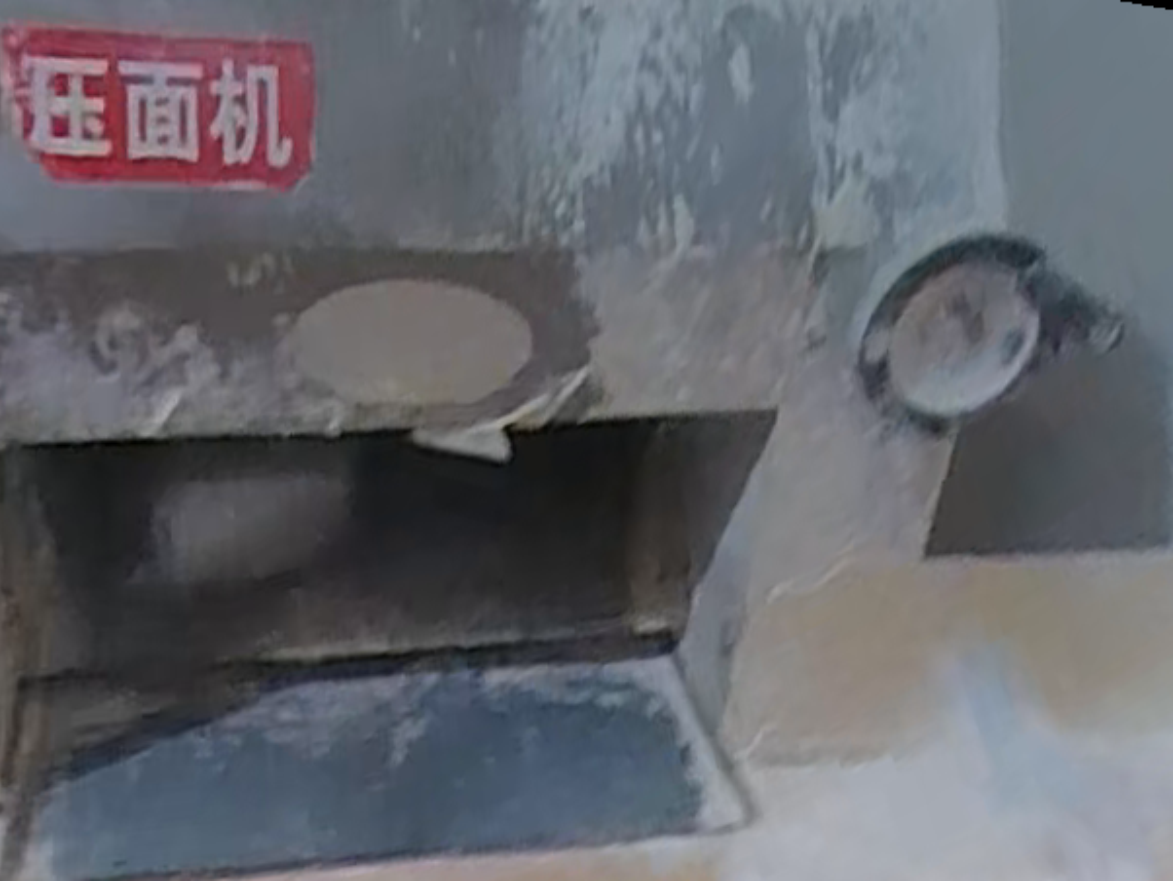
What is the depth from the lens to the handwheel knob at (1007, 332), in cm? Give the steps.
Edge pixels: (865, 391), (1078, 282)
Actual span parallel to the image plane ≈ 10.7 cm
Apparent span = sqrt((1078 - 865)^2 + (391 - 282)^2) = 239 px
Focal length ≈ 1360 px
Distance from the camera = focal length * actual span / apparent span = 1360 * 10.7 / 239 = 60.9 cm
